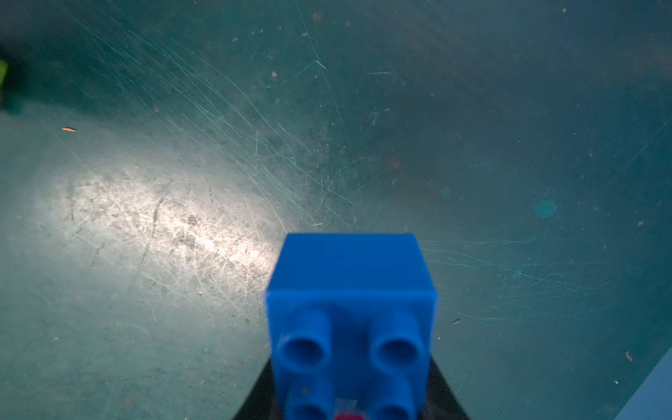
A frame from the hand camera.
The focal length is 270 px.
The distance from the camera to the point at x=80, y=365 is 19 centimeters.
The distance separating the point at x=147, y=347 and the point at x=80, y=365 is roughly 4 centimeters.
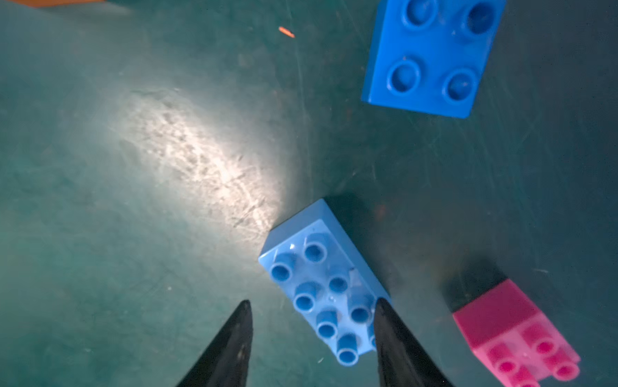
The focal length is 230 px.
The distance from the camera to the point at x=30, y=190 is 11 centimeters.
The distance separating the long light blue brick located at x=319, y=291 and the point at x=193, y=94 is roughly 9 centimeters.
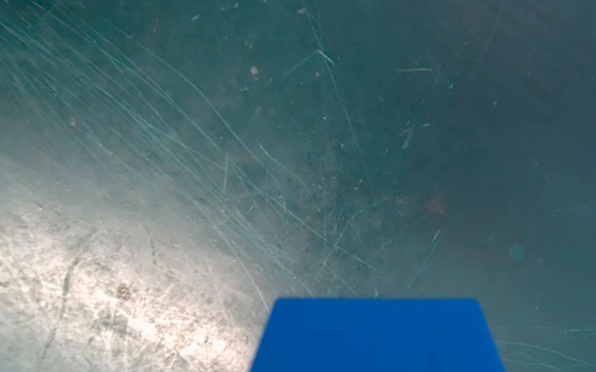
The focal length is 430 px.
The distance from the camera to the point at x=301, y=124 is 18 centimeters.
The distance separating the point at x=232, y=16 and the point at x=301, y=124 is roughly 4 centimeters.
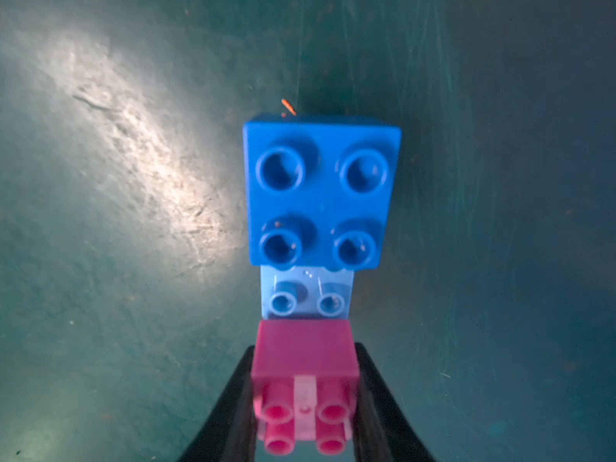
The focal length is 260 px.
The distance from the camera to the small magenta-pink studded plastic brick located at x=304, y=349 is 8 centimeters.
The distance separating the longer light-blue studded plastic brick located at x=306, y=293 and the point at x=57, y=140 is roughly 10 centimeters.
